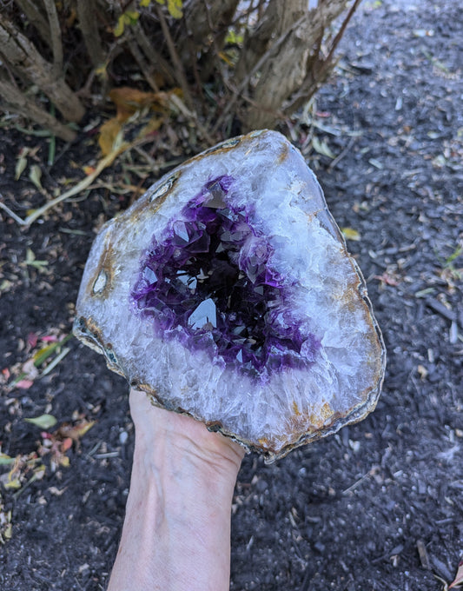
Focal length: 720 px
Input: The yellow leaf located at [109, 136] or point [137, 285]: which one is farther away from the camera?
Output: the yellow leaf located at [109, 136]
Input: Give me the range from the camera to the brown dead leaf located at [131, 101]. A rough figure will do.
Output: 96 cm
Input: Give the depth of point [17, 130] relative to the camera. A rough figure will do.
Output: 98 cm
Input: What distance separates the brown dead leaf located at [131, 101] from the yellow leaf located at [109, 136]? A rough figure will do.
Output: 5 cm
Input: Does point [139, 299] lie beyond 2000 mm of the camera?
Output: no
